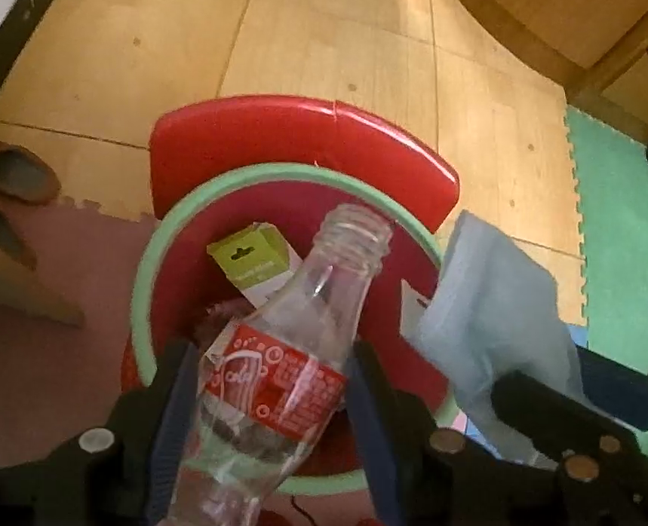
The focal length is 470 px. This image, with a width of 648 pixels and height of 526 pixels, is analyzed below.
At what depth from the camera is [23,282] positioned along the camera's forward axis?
1.462 ft

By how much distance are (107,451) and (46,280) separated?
0.784 m

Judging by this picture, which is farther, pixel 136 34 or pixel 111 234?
pixel 136 34

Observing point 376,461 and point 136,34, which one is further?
point 136,34

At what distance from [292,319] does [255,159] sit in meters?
0.301

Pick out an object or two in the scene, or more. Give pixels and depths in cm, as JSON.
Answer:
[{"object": "bin", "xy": [165, 247], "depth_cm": 30.4}, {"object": "bottle", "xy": [278, 375], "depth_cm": 9.8}]

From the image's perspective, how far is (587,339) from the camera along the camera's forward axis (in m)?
0.977

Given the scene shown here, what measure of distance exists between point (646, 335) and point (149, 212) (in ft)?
4.180

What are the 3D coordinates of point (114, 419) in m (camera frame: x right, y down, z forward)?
(-0.041, 0.032, 0.082)

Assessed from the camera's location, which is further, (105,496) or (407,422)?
(407,422)

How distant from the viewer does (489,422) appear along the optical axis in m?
0.147

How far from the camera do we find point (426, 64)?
1075mm

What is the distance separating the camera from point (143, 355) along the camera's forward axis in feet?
0.900

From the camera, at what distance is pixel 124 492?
6.7 centimetres

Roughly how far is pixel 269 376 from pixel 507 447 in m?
0.102

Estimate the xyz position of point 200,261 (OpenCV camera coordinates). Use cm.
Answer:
(-10.4, -0.1, 38.1)

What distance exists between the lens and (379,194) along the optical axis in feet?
1.221

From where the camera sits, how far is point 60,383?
0.676m
